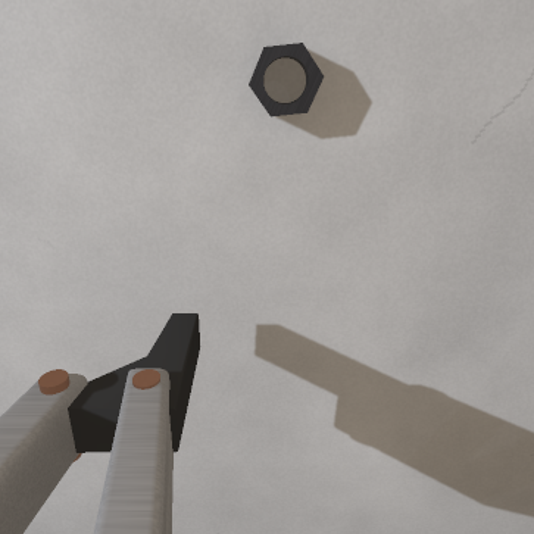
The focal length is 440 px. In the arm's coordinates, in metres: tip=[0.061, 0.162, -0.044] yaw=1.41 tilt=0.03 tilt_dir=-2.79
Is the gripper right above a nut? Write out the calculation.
Nut: pixel (311, 71)
Going straight down, the gripper lands at: (377, 308)
Error right in the image ≈ -0.020 m
Error up in the image ≈ 0.055 m
Image right, in the arm's axes = (cos(yaw), sin(yaw)) = (cos(1.41), sin(1.41)) = (0.160, 0.987)
Image up, in the arm's axes = (-sin(yaw), cos(yaw)) = (-0.987, 0.160)
Move = error right × image right + error up × image up = -0.020 × (0.160, 0.987) + 0.055 × (-0.987, 0.160) = (-0.057, -0.011) m
New position = tip + move = (0.061, 0.162) + (-0.057, -0.011) = (0.004, 0.151) m
Distance to move = √((-0.057)² + (-0.011)²) = 0.058 m
Lined up (within 0.02 m)? 0.058 ≥ 0.02, so no
